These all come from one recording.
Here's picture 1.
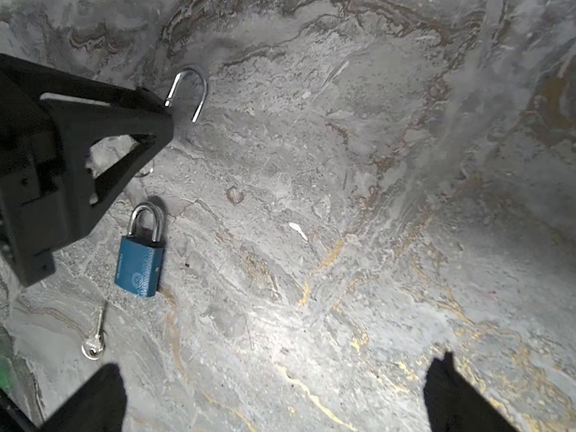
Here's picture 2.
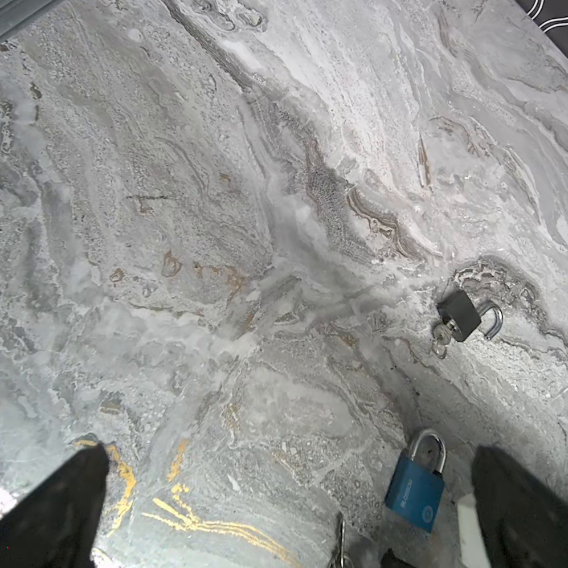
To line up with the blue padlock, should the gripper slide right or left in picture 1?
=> left
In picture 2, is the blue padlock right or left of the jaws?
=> right
